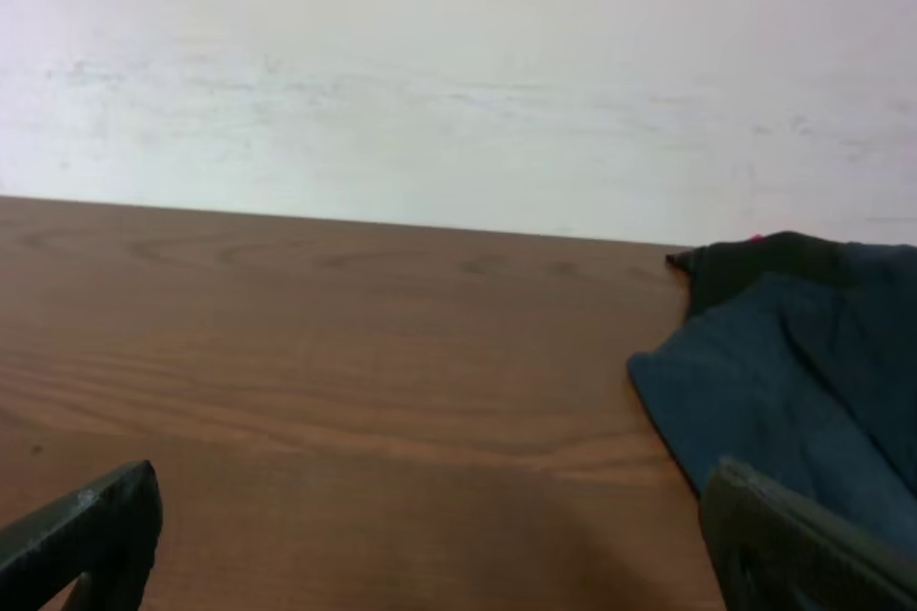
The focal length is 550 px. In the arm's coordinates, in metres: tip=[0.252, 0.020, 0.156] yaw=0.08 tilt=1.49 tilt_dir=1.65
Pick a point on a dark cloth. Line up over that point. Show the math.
Dark cloth: at (807, 382)
Spot straight below the gripper: below the picture
Gap right in the picture: about 0.255 m
Gap up in the picture: about 0.225 m
Picture right, in the arm's axes = (cos(yaw), sin(yaw)) = (cos(0.08), sin(0.08)) = (0.997, 0.080)
Picture up, in the arm's axes = (-sin(yaw), cos(yaw)) = (-0.080, 0.997)
Move = gap right * picture right + gap up * picture up = 0.255 * (0.997, 0.080) + 0.225 * (-0.080, 0.997) = (0.236, 0.245) m
Target = tip + move = (0.252, 0.020) + (0.236, 0.245) = (0.488, 0.265) m
Length of the move = sqrt(0.236^2 + 0.245^2) = 0.340 m
Already lined up (within 0.02 m)? 0.340 >= 0.02, so no
